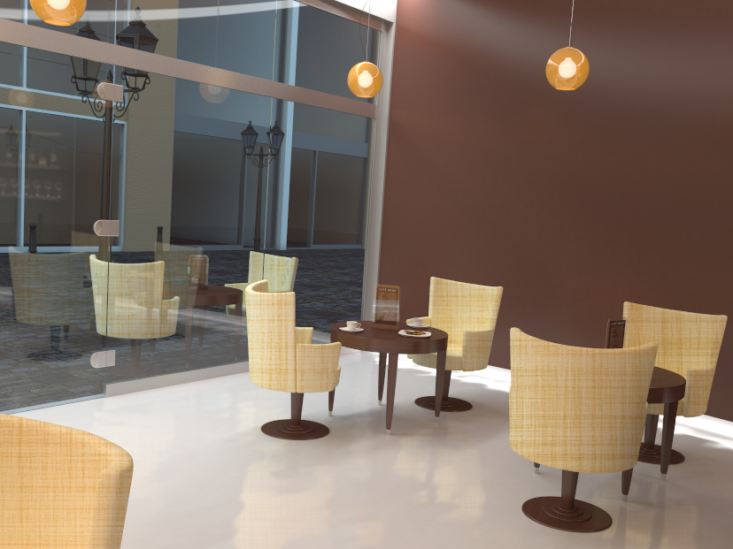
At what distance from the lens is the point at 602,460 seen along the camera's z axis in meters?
3.88

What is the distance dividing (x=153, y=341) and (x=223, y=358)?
80 cm

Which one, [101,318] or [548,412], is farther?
[101,318]

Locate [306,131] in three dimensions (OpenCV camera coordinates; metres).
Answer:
(-0.57, -1.36, 7.49)

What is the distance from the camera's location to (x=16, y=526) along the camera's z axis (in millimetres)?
2038

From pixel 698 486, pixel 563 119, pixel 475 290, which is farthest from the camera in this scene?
pixel 563 119

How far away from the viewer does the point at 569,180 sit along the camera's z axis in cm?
710

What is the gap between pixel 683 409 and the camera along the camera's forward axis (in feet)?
16.8

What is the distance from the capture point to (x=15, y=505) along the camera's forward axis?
2.04 metres

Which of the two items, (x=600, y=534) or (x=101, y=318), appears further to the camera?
(x=101, y=318)

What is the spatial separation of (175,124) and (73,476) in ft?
15.4

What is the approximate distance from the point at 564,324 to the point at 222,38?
3909 millimetres

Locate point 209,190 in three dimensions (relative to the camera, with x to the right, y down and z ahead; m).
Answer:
(-1.32, -0.71, 6.62)

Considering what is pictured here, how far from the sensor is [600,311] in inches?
273

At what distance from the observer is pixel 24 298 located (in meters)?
5.42

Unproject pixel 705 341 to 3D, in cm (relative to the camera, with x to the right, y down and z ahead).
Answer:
(235, 47, 543)

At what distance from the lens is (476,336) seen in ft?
20.0

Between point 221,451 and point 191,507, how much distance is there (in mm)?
920

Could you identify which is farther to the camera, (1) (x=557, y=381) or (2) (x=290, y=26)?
(2) (x=290, y=26)

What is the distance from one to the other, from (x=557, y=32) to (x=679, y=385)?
3862mm

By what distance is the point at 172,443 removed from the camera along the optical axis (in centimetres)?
502

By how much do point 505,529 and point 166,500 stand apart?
1.76 meters

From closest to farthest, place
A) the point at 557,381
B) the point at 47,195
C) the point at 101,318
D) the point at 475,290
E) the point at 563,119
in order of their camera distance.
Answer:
the point at 557,381 → the point at 47,195 → the point at 101,318 → the point at 475,290 → the point at 563,119
